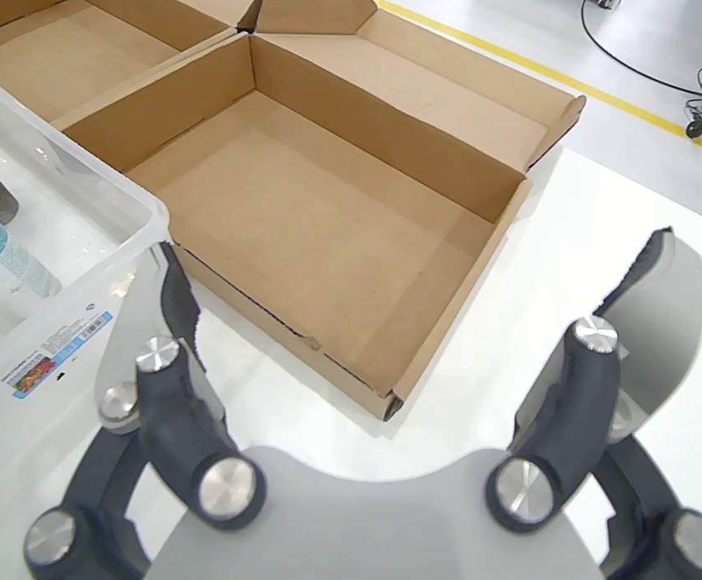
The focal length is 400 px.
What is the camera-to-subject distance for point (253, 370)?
302 mm

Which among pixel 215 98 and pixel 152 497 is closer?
pixel 152 497

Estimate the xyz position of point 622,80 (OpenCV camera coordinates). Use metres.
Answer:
(1.293, -0.984, 1.609)

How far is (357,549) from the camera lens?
0.059 meters

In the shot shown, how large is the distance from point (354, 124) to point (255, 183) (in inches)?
4.57

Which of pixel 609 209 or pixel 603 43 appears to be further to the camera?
pixel 603 43

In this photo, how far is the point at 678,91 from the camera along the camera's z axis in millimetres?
1605

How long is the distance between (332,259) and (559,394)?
27.9 cm

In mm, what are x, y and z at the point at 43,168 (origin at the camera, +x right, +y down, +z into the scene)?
(-263, -102, 342)

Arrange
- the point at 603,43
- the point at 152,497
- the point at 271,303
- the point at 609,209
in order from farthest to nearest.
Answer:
the point at 603,43 > the point at 609,209 > the point at 271,303 > the point at 152,497

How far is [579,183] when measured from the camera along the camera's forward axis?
16.32 inches

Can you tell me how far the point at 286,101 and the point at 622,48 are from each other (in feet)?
7.559

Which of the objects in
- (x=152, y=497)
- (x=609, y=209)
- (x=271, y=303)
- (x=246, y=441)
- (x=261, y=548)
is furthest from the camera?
(x=609, y=209)

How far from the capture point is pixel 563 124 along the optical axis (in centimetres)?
40.9

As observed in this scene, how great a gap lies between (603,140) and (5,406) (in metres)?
1.753

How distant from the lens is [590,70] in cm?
163.4

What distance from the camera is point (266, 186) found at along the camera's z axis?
0.377 m

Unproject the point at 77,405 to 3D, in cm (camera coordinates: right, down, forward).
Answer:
(-18.0, 7.4, 28.9)

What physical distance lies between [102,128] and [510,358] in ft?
1.265

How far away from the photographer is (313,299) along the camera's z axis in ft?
1.073

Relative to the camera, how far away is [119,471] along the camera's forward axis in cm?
8.8

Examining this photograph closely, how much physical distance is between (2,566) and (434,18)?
2.203 metres

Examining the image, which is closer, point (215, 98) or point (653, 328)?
point (653, 328)
